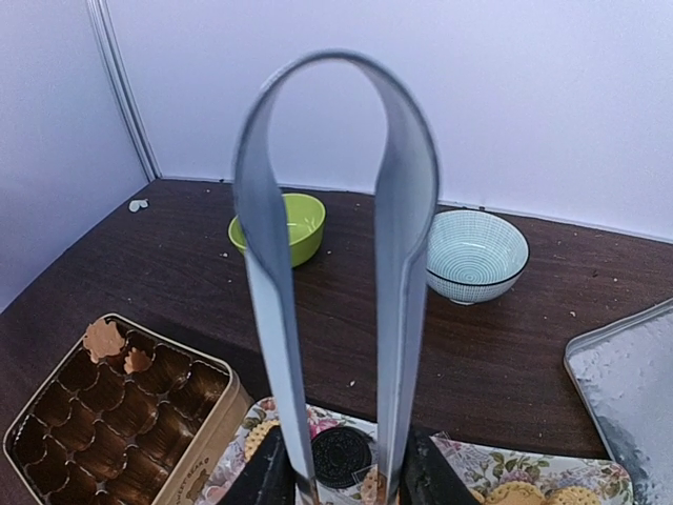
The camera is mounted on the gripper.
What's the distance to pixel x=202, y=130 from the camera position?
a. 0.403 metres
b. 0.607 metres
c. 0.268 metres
b
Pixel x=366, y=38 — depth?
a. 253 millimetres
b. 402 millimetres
b
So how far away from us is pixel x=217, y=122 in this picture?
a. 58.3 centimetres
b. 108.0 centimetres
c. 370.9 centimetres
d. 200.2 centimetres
a
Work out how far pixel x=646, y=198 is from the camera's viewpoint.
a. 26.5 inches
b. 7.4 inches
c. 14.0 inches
c
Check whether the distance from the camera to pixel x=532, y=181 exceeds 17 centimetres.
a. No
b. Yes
b
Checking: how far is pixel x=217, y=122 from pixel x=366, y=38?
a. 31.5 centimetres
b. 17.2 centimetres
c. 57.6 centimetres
a
